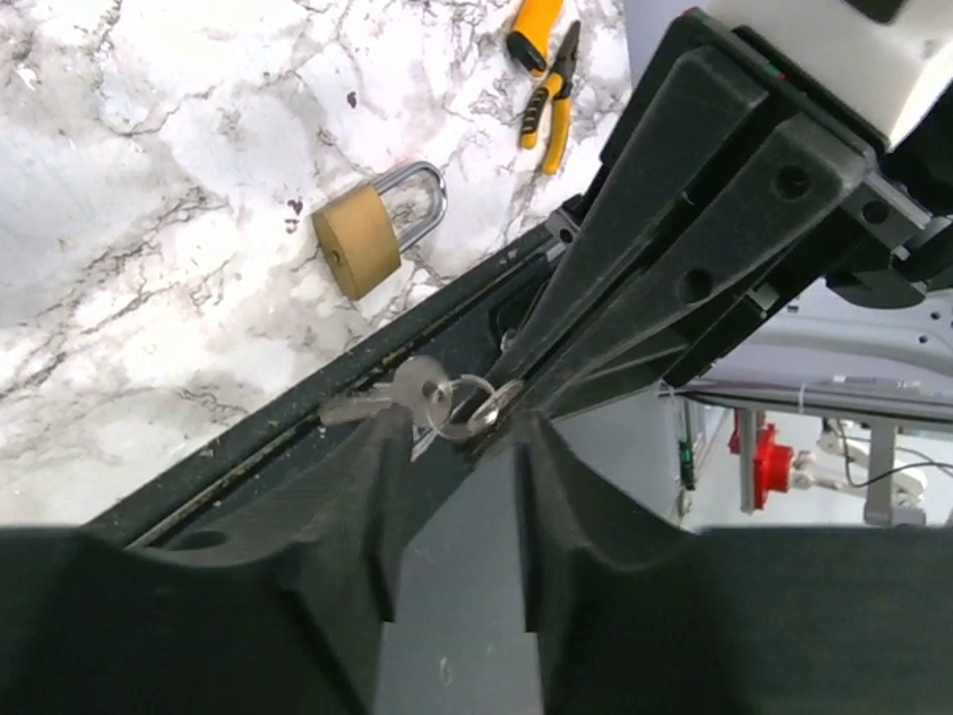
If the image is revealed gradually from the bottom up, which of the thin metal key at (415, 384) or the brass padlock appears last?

The brass padlock

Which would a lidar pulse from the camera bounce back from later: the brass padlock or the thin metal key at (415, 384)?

The brass padlock

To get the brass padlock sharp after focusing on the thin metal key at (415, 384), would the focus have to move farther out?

Yes

